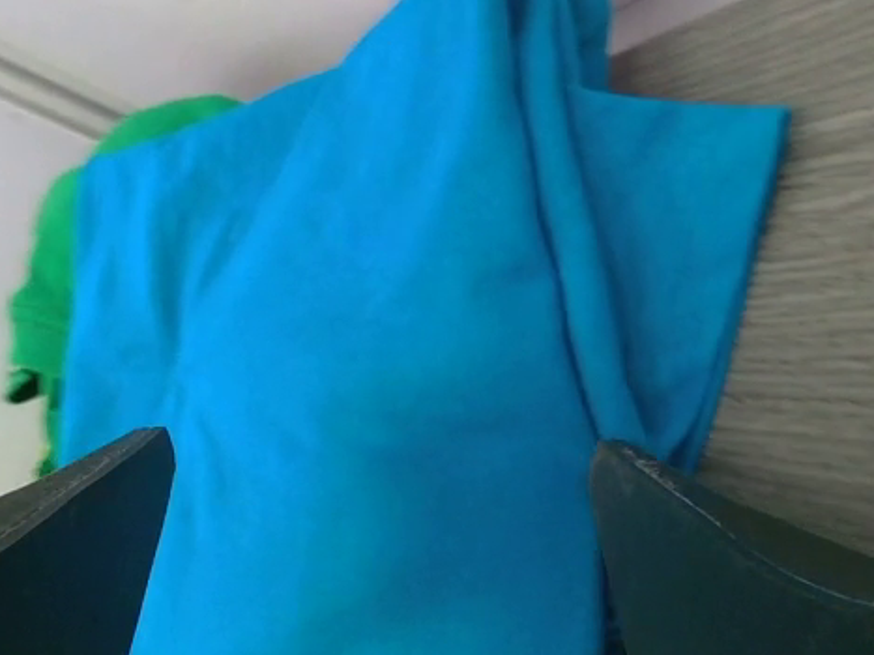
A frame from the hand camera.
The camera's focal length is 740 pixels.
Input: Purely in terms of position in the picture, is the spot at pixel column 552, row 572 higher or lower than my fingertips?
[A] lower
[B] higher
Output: [A] lower
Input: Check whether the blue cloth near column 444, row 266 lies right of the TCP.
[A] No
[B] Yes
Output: [B] Yes
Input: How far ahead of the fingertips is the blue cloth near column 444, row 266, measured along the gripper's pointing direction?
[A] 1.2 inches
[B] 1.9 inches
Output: [B] 1.9 inches
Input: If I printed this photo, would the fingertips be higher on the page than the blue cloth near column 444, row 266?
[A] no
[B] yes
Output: [A] no
